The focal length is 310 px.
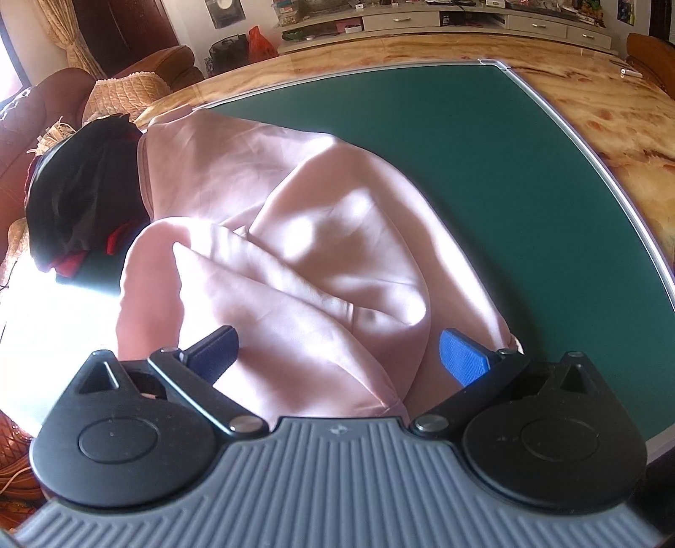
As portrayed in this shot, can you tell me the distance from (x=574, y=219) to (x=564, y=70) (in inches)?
22.66

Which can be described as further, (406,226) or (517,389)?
(406,226)

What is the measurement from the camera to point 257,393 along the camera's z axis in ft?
0.42

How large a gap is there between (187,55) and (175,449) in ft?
5.80

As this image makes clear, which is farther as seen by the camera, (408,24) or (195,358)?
(408,24)

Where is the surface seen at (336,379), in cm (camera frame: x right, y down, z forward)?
(-0.2, 5.1, 12.7)

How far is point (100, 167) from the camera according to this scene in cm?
27.7

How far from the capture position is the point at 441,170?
28.3 centimetres

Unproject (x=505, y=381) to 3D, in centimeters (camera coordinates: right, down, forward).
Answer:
(4.3, 3.2, 7.1)

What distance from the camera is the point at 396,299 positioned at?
16.7cm

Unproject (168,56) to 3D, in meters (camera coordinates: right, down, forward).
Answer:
(-0.837, -0.982, 1.117)

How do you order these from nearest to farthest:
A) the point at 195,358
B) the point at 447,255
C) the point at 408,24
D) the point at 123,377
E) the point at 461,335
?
the point at 123,377 < the point at 195,358 < the point at 461,335 < the point at 447,255 < the point at 408,24

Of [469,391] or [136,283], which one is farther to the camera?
[136,283]

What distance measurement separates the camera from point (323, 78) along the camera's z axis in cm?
46.4

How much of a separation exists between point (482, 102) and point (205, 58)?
2.27 metres

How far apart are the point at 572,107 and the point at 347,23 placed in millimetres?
1667

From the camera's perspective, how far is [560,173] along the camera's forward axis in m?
0.26

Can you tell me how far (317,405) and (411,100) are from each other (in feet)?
1.26

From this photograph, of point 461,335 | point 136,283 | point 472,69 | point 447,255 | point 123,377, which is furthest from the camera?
point 472,69

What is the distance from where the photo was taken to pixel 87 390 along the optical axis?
6.0 cm

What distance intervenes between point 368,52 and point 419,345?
2.349 ft

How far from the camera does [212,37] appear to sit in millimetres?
1693

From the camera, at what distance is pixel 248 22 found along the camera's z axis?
1620 millimetres
